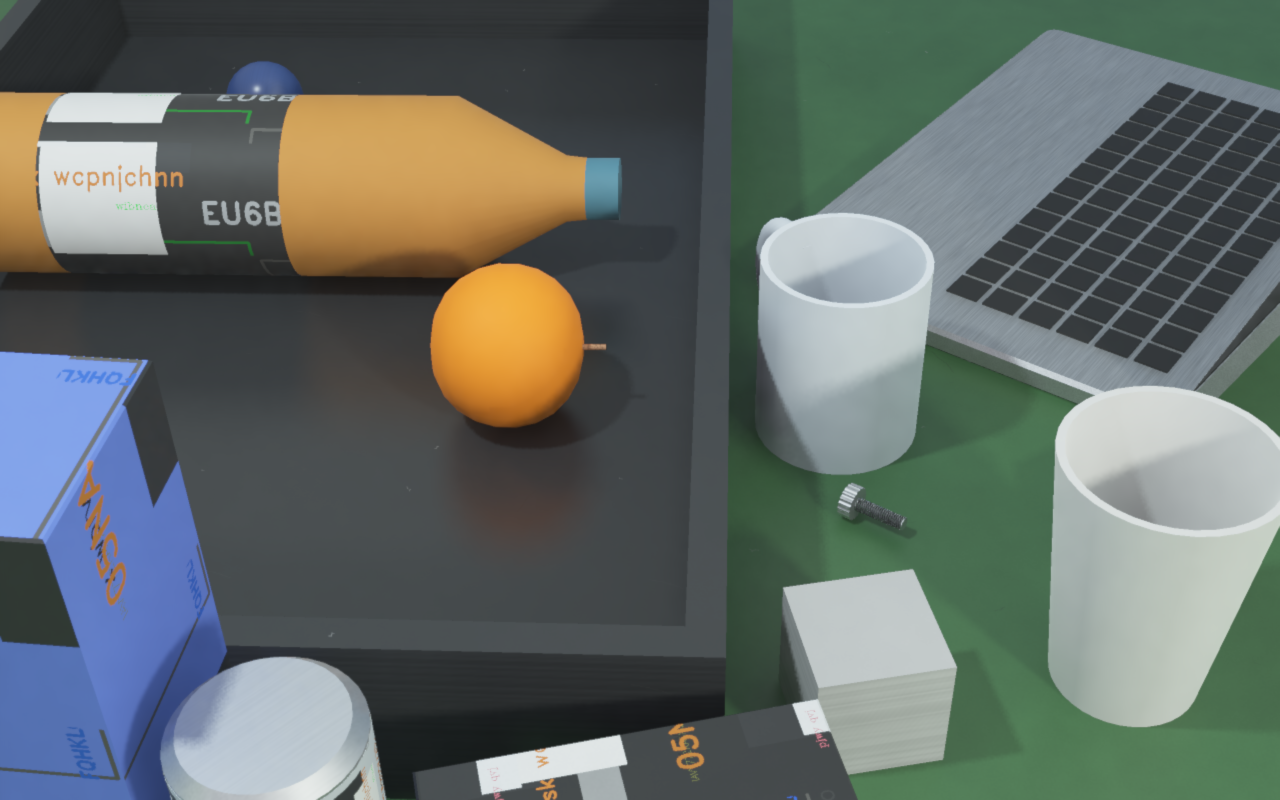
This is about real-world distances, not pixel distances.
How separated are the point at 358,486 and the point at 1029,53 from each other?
1.693 feet

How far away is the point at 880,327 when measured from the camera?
0.64m

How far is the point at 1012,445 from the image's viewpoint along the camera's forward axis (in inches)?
27.51

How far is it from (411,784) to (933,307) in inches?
13.74

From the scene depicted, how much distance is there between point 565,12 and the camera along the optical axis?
1003 mm

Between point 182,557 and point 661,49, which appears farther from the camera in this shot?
point 661,49

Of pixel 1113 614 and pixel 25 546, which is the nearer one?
pixel 25 546

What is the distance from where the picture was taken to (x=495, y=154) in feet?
2.48

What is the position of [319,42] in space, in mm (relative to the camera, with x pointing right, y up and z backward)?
(-202, 226, -1016)

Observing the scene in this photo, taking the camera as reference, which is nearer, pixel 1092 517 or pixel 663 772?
pixel 663 772

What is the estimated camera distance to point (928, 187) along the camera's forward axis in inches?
33.34

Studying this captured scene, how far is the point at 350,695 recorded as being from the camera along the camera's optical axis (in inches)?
16.42

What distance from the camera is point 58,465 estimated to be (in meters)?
0.39

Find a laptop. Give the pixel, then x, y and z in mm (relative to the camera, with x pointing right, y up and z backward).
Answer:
(1095, 220), at (231, 91, -816)

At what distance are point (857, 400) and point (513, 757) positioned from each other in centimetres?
24.5

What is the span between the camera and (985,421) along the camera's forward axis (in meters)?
0.71

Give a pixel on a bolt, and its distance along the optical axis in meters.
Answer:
[858,504], 0.657 meters

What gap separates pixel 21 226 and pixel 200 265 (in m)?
0.08

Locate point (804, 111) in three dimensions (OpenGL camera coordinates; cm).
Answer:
(9.6, 16.8, -94.0)
